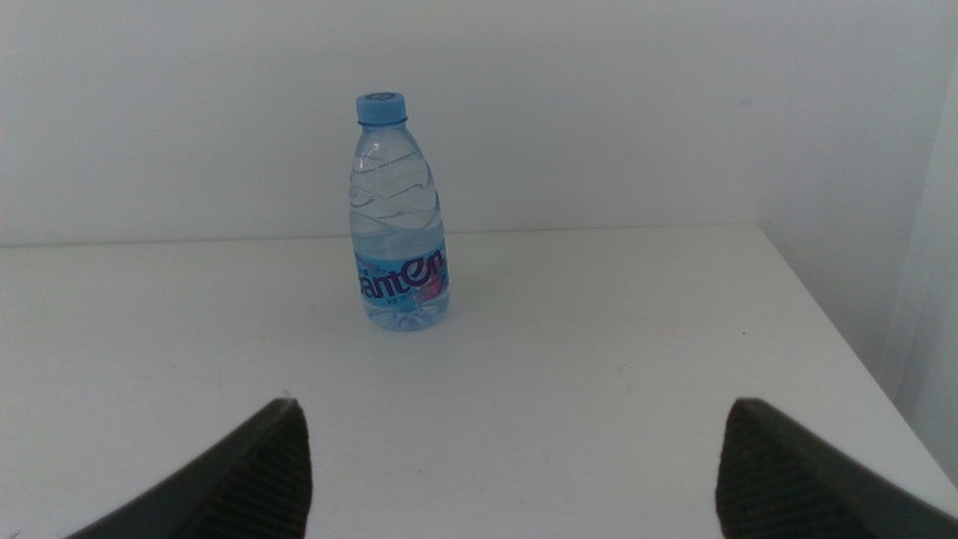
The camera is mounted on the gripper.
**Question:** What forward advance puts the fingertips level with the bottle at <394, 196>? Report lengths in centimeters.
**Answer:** Around 34.2 centimeters

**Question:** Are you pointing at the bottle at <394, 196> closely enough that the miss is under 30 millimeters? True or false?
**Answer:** False

